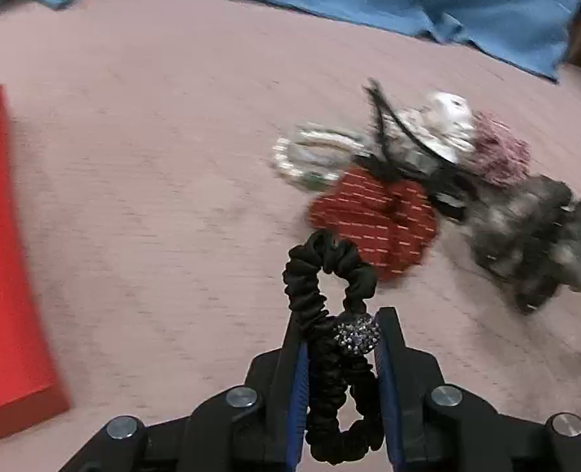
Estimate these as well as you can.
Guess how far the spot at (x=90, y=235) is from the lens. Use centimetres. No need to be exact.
It's 22 cm away.
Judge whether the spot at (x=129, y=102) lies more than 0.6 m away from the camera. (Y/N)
N
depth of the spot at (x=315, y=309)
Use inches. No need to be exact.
It's about 4 in away.
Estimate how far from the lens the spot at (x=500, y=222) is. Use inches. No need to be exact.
Its depth is about 9 in.
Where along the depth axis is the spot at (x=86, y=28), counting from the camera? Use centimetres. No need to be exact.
About 35 cm from the camera.
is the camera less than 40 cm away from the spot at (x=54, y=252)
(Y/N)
Y
